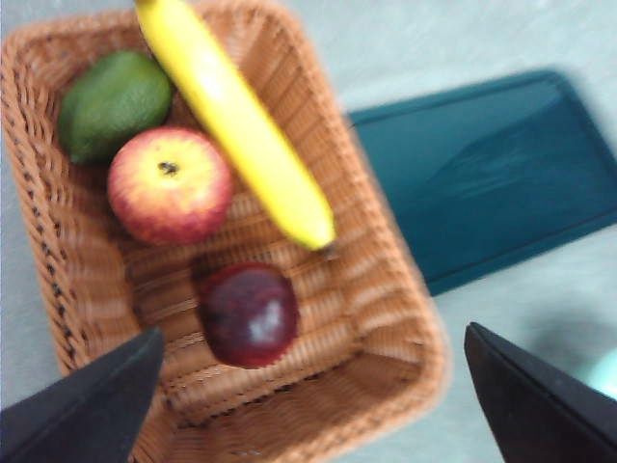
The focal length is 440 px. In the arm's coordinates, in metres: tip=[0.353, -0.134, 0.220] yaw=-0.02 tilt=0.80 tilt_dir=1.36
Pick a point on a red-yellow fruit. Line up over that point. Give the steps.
Red-yellow fruit: at (171, 186)
Spot straight below the gripper: (266, 388)
Offset right in the image ≈ -0.063 m
Offset up in the image ≈ 0.098 m
Image right, in the arm's axes = (cos(yaw), sin(yaw)) = (cos(-0.02), sin(-0.02)) = (1.000, -0.020)
Image up, in the arm's axes = (-sin(yaw), cos(yaw)) = (0.020, 1.000)
Move = offset right × image right + offset up × image up = -0.063 × (1.000, -0.020) + 0.098 × (0.020, 1.000) = (-0.061, 0.099) m
New position = tip + move = (0.353, -0.134) + (-0.061, 0.099) = (0.292, -0.035) m
Length of the move = √((-0.061)² + 0.099²) = 0.116 m
Lined up before the move (within 0.02 m)? 0.116 ≥ 0.02, so no
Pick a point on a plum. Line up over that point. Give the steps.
Plum: at (248, 314)
Spot straight below the gripper: (266, 388)
Offset right in the image ≈ -0.017 m
Offset up in the image ≈ 0.032 m
Image right, in the arm's axes = (cos(yaw), sin(yaw)) = (cos(-0.02), sin(-0.02)) = (1.000, -0.020)
Image up, in the arm's axes = (-sin(yaw), cos(yaw)) = (0.020, 1.000)
Move = offset right × image right + offset up × image up = -0.017 × (1.000, -0.020) + 0.032 × (0.020, 1.000) = (-0.016, 0.032) m
New position = tip + move = (0.353, -0.134) + (-0.016, 0.032) = (0.337, -0.102) m
Length of the move = √((-0.016)² + 0.032²) = 0.036 m
Lined up before the move (within 0.02 m)? 0.036 ≥ 0.02, so no
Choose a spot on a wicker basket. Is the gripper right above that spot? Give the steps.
Wicker basket: at (58, 242)
Spot straight below the gripper: (266, 388)
Offset right in the image ≈ -0.118 m
Offset up in the image ≈ 0.068 m
Image right, in the arm's axes = (cos(yaw), sin(yaw)) = (cos(-0.02), sin(-0.02)) = (1.000, -0.020)
Image up, in the arm's axes = (-sin(yaw), cos(yaw)) = (0.020, 1.000)
Move = offset right × image right + offset up × image up = -0.118 × (1.000, -0.020) + 0.068 × (0.020, 1.000) = (-0.117, 0.070) m
New position = tip + move = (0.353, -0.134) + (-0.117, 0.070) = (0.236, -0.064) m
Length of the move = √((-0.117)² + 0.070²) = 0.136 m
Lined up (within 0.02 m)? 0.136 ≥ 0.02, so no
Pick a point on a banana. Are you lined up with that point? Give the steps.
Banana: at (236, 126)
Spot straight below the gripper: (266, 388)
Offset right in the image ≈ -0.031 m
Offset up in the image ≈ 0.154 m
Image right, in the arm's axes = (cos(yaw), sin(yaw)) = (cos(-0.02), sin(-0.02)) = (1.000, -0.020)
Image up, in the arm's axes = (-sin(yaw), cos(yaw)) = (0.020, 1.000)
Move = offset right × image right + offset up × image up = -0.031 × (1.000, -0.020) + 0.154 × (0.020, 1.000) = (-0.028, 0.155) m
New position = tip + move = (0.353, -0.134) + (-0.028, 0.155) = (0.325, 0.021) m
Length of the move = √((-0.028)² + 0.155²) = 0.158 m
Lined up (within 0.02 m)? 0.158 ≥ 0.02, so no
